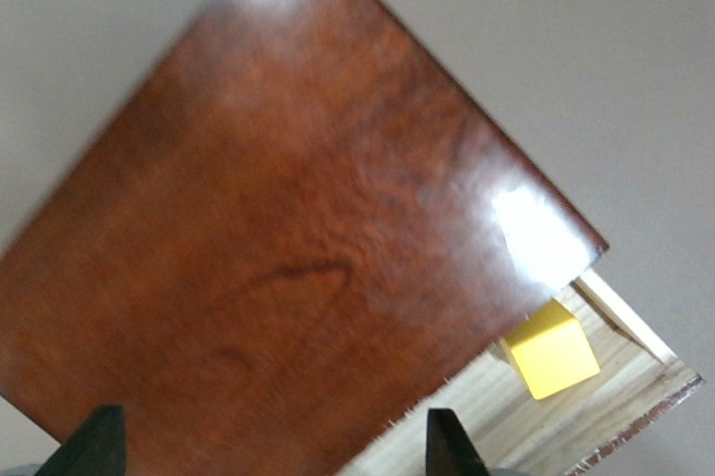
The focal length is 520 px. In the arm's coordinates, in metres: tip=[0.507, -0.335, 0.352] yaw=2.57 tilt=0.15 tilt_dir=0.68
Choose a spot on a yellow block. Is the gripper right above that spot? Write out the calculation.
Yellow block: at (552, 349)
Going straight down, the gripper lands at: (302, 286)
Gap right in the picture ≈ 0.170 m
Gap up in the picture ≈ -0.059 m
Picture right, in the arm's axes = (cos(yaw), sin(yaw)) = (cos(2.57), sin(2.57)) = (-0.841, 0.541)
Picture up, in the arm's axes = (-sin(yaw), cos(yaw)) = (-0.541, -0.841)
Move = gap right * picture right + gap up * picture up = 0.170 * (-0.841, 0.541) + (-0.059) * (-0.541, -0.841) = (-0.111, 0.142) m
Goal = tip + move = (0.507, -0.335) + (-0.111, 0.142) = (0.396, -0.193) m
Distance to move = sqrt((-0.111)^2 + 0.142^2) = 0.180 m
Lined up (within 0.02 m)? 0.180 >= 0.02, so no
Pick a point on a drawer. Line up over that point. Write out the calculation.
Drawer: at (628, 383)
Going straight down, the gripper lands at: (302, 286)
Gap right in the picture ≈ 0.230 m
Gap up in the picture ≈ -0.090 m
Picture right, in the arm's axes = (cos(yaw), sin(yaw)) = (cos(2.57), sin(2.57)) = (-0.841, 0.541)
Picture up, in the arm's axes = (-sin(yaw), cos(yaw)) = (-0.541, -0.841)
Move = gap right * picture right + gap up * picture up = 0.230 * (-0.841, 0.541) + (-0.090) * (-0.541, -0.841) = (-0.145, 0.200) m
Goal = tip + move = (0.507, -0.335) + (-0.145, 0.200) = (0.362, -0.135) m
Distance to move = sqrt((-0.145)^2 + 0.200^2) = 0.247 m
Lined up before the move (within 0.02 m)? 0.247 >= 0.02, so no
